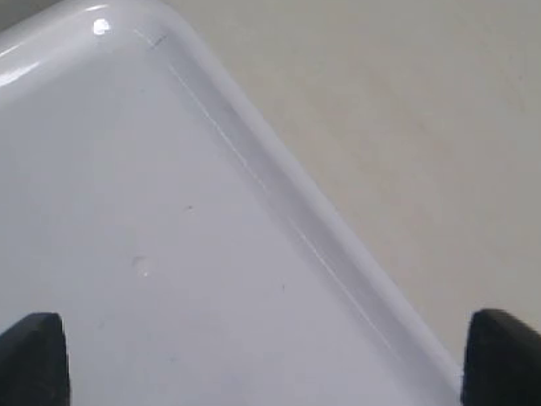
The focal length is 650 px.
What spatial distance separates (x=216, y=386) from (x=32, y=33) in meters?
0.135

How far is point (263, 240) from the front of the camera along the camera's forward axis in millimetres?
231

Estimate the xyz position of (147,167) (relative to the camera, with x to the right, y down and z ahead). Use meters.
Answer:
(-0.043, -0.012, 0.227)

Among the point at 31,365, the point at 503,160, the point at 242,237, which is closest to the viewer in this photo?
the point at 31,365

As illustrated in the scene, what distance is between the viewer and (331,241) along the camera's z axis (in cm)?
23.8

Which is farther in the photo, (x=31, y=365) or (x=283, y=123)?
(x=283, y=123)

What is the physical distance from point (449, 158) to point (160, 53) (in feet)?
0.394

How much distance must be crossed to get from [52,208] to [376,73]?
135 millimetres

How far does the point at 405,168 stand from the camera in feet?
0.838

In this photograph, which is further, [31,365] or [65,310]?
[65,310]

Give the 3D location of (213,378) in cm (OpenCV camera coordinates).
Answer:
(-1.9, 5.7, 21.6)

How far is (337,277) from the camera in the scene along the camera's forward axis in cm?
23.5

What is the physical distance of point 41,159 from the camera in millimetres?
218

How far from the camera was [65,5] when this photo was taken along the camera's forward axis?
0.228 metres

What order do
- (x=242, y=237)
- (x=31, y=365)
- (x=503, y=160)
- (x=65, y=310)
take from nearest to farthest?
(x=31, y=365)
(x=65, y=310)
(x=242, y=237)
(x=503, y=160)

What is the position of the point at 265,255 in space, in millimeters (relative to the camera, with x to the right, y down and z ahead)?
(-2, 19, 230)

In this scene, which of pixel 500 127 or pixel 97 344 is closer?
pixel 97 344

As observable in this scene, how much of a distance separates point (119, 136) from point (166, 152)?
0.017 meters

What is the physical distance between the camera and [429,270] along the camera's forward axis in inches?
9.74

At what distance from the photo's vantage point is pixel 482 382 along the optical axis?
0.371 ft

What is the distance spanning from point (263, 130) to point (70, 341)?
0.097 metres

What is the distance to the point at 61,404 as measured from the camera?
0.117 meters

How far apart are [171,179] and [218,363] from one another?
64 mm
